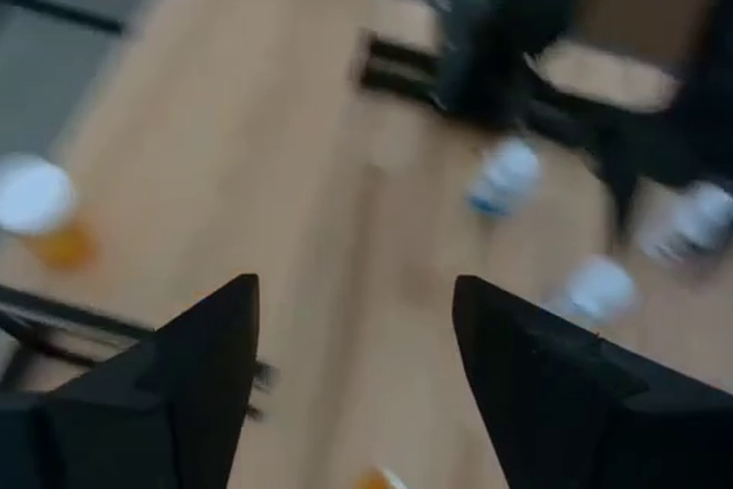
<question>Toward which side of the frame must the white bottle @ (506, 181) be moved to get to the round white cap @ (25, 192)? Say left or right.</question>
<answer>left</answer>
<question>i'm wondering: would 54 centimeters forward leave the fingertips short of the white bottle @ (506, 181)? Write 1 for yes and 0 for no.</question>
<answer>0</answer>
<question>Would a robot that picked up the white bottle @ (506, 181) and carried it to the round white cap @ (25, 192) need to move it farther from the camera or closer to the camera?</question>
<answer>closer</answer>
